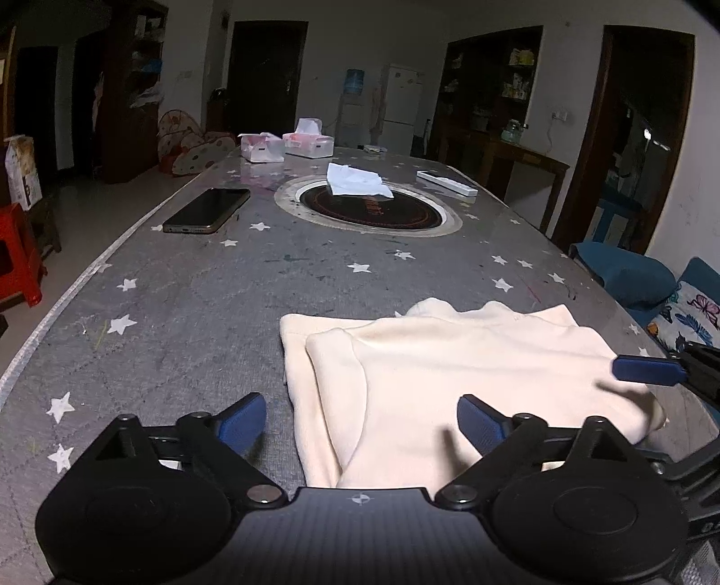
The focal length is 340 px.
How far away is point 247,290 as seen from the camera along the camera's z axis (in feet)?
0.920

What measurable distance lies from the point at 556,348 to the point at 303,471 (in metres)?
0.220

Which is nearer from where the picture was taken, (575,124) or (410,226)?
(410,226)

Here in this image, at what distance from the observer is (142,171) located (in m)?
2.933

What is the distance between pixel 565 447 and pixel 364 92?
5043mm

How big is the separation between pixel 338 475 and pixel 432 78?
5282 mm

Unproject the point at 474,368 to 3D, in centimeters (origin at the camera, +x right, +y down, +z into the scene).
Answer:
(7.7, 3.6, 21.6)

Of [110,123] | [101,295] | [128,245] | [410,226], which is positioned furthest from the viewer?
[110,123]

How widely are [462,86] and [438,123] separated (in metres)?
0.694

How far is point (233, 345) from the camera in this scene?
0.225m

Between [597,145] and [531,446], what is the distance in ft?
8.859

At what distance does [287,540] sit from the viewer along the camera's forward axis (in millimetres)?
48

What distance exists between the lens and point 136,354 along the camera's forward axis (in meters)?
0.199

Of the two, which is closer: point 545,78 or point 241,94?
point 545,78

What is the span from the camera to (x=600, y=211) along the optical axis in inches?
91.38

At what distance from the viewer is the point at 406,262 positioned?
368 mm

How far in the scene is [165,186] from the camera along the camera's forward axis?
2562mm

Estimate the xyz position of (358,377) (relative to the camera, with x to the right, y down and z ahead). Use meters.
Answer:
(-0.002, 0.036, 0.191)

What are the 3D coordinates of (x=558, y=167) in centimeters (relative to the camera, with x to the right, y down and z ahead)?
(148.6, -112.9, 203.1)

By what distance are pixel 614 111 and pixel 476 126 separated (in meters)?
2.264

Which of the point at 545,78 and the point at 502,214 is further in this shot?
the point at 545,78

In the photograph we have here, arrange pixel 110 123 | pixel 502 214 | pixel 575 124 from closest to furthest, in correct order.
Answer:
pixel 502 214 < pixel 575 124 < pixel 110 123

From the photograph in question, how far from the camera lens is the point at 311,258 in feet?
1.127
